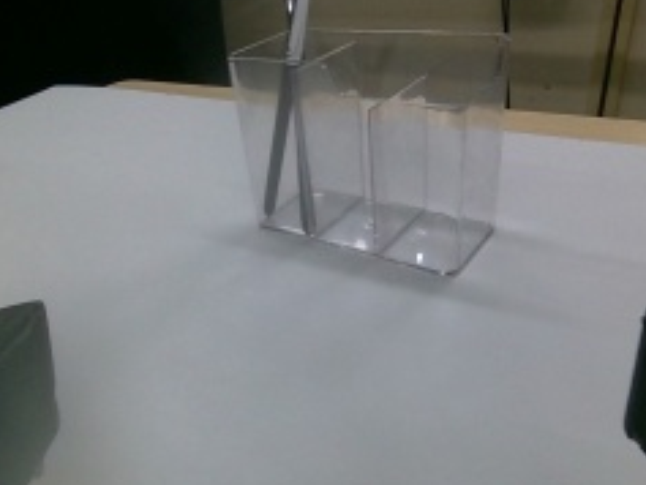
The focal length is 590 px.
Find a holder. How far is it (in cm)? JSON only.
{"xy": [372, 153], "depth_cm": 27.8}
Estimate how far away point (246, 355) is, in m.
0.261
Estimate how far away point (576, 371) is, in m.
0.228
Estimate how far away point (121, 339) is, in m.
0.283
